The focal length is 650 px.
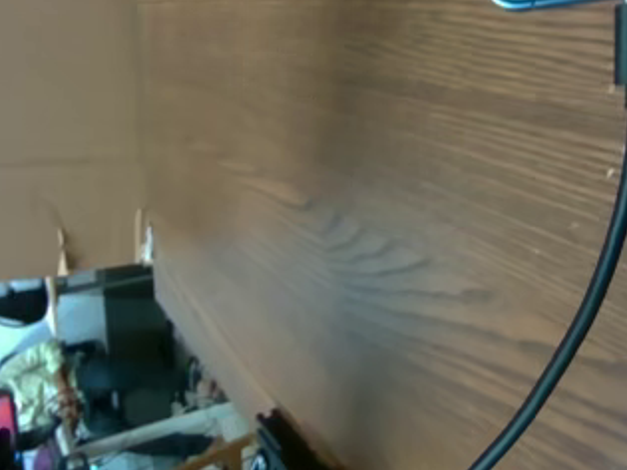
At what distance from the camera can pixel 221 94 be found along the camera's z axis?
0.567 meters

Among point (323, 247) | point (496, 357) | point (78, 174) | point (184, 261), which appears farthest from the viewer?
point (78, 174)

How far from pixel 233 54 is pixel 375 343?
0.272 metres

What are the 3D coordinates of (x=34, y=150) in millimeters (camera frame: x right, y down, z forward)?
(-326, -100, 765)

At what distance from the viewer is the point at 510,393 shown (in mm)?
301

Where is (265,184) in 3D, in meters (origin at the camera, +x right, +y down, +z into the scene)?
(-0.037, -0.041, 0.512)

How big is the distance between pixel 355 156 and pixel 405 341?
113 millimetres

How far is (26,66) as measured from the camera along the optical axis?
0.737 meters

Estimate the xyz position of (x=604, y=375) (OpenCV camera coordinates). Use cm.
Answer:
(11.4, 5.5, 25.2)

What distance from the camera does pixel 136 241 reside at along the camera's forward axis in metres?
0.840

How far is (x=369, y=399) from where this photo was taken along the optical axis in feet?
1.372

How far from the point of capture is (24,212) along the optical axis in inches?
30.60

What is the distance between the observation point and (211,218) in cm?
63.6

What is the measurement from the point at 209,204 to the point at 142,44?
0.265m

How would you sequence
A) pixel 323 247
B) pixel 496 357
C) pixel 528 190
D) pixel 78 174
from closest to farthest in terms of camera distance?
pixel 528 190 → pixel 496 357 → pixel 323 247 → pixel 78 174

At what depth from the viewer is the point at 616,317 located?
243 mm

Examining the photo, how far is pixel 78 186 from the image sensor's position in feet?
2.608

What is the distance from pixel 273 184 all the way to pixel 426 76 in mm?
207

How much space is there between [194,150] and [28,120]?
23.5cm

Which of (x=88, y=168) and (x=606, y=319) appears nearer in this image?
(x=606, y=319)

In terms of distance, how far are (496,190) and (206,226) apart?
0.418 m

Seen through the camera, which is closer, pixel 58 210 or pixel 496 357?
pixel 496 357
